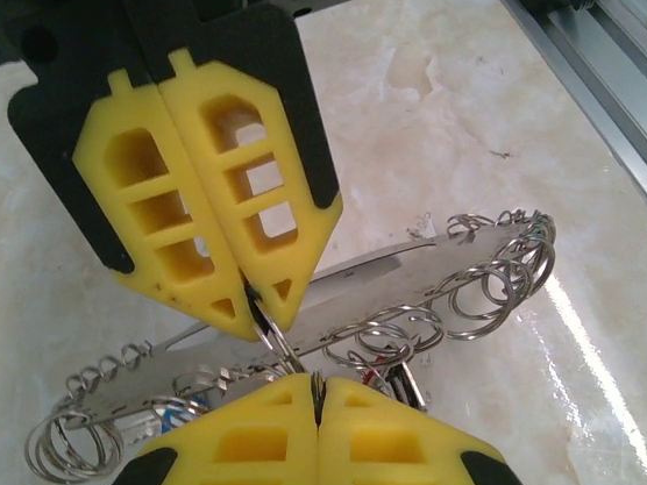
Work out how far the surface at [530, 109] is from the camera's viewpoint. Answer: 24.8cm
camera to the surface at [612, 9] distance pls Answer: 27.3cm
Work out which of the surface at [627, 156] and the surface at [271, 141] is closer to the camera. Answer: The surface at [271, 141]
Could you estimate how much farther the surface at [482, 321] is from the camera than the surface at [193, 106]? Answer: 11.7cm
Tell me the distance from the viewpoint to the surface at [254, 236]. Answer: 10.0cm
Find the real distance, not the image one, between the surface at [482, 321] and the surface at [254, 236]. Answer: 13.4cm
